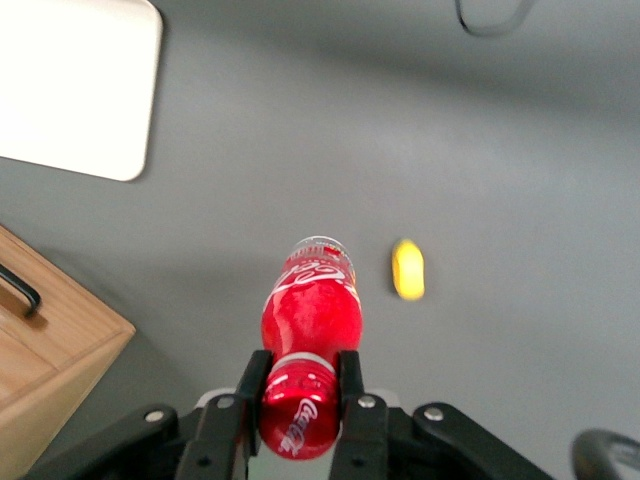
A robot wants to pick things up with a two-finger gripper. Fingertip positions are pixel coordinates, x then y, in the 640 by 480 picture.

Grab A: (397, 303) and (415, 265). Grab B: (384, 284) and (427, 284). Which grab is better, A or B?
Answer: B

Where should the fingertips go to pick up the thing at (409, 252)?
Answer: [[387, 268], [425, 267]]

